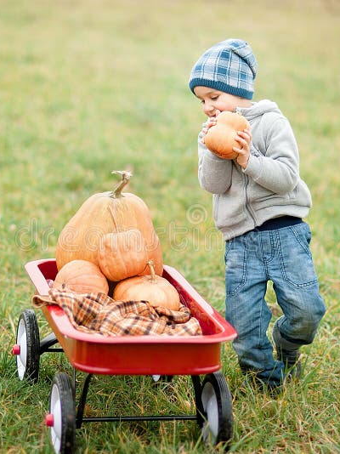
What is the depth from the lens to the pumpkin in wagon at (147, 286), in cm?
308.0
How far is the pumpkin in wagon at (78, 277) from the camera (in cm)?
314.6
